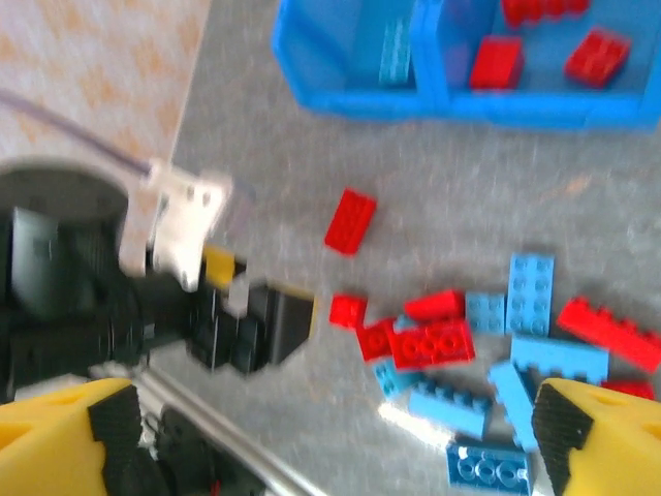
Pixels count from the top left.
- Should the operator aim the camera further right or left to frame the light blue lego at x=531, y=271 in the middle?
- Right
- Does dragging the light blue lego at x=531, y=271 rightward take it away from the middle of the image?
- Yes
